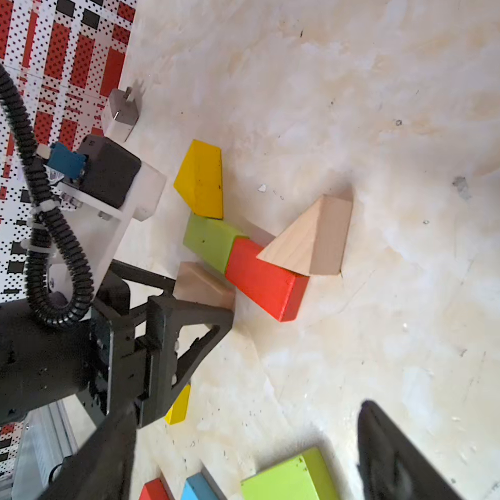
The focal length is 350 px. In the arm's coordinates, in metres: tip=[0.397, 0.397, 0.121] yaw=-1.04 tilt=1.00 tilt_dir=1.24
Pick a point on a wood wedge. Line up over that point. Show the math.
Wood wedge: pixel (311, 239)
Spot straight below the gripper: (402, 377)
Offset right in the picture ≈ -0.028 m
Offset up in the picture ≈ 0.063 m
Picture right, in the arm's axes = (cos(yaw), sin(yaw)) = (cos(-1.04), sin(-1.04)) = (0.506, -0.862)
Picture up, in the arm's axes = (-sin(yaw), cos(yaw)) = (0.862, 0.506)
Move = offset right × picture right + offset up × picture up = -0.028 × (0.506, -0.862) + 0.063 × (0.862, 0.506) = (0.040, 0.056) m
Goal = tip + move = (0.397, 0.397) + (0.040, 0.056) = (0.437, 0.453) m
Length of the move = √(0.040² + 0.056²) = 0.069 m
Lined up already (within 0.02 m)? 0.069 ≥ 0.02, so no
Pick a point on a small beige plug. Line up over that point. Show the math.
Small beige plug: pixel (121, 110)
Spot straight below the gripper: (402, 377)
Offset right in the picture ≈ -0.281 m
Offset up in the picture ≈ 0.240 m
Picture right, in the arm's axes = (cos(yaw), sin(yaw)) = (cos(-1.04), sin(-1.04)) = (0.506, -0.862)
Picture up, in the arm's axes = (-sin(yaw), cos(yaw)) = (0.862, 0.506)
Move = offset right × picture right + offset up × picture up = -0.281 × (0.506, -0.862) + 0.240 × (0.862, 0.506) = (0.065, 0.364) m
Goal = tip + move = (0.397, 0.397) + (0.065, 0.364) = (0.462, 0.761) m
Length of the move = √(0.065² + 0.364²) = 0.370 m
Lined up already (within 0.02 m)? 0.370 ≥ 0.02, so no
